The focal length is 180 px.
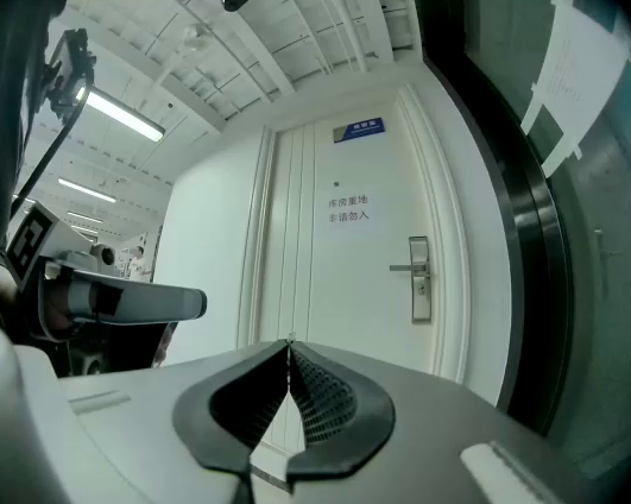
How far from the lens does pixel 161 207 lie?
9.391ft

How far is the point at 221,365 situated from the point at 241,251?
0.991 m

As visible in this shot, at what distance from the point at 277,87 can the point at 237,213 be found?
1.249 metres

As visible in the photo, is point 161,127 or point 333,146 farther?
point 161,127

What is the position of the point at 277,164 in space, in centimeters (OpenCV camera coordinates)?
(-23.9, -57.8, 110.0)

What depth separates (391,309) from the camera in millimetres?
682

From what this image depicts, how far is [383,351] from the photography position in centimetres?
65.0

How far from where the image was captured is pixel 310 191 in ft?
3.125

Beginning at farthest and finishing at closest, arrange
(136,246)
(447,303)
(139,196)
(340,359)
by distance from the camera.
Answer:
(136,246) → (139,196) → (447,303) → (340,359)

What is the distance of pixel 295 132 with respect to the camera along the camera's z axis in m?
1.115

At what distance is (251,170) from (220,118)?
106.6 centimetres

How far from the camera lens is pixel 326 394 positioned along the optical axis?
7.1 centimetres

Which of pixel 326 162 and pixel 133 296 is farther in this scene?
pixel 326 162

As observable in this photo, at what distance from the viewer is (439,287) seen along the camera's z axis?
0.611 m

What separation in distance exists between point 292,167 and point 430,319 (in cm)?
105.5

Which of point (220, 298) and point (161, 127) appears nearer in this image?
point (220, 298)

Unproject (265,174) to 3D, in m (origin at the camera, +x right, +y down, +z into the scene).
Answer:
(-0.311, -0.503, 1.072)

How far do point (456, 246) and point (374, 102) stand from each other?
954 mm

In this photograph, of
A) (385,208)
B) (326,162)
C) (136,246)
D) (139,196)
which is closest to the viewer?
(385,208)

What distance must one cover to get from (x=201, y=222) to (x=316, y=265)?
1.007m

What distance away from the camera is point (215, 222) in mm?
1146

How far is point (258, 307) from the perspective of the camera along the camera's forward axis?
890 mm

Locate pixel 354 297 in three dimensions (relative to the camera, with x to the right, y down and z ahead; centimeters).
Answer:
(16.7, 19.1, 74.6)
